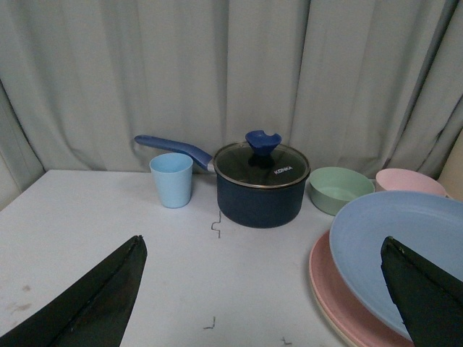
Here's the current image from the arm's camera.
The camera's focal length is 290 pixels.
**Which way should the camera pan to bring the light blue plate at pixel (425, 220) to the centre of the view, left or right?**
right

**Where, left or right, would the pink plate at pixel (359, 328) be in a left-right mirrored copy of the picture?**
left

